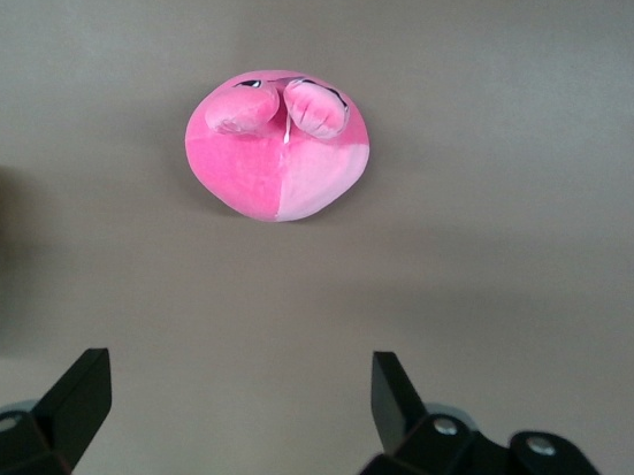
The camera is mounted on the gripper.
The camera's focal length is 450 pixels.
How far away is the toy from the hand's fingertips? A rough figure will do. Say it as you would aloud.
two hundred forty-three millimetres
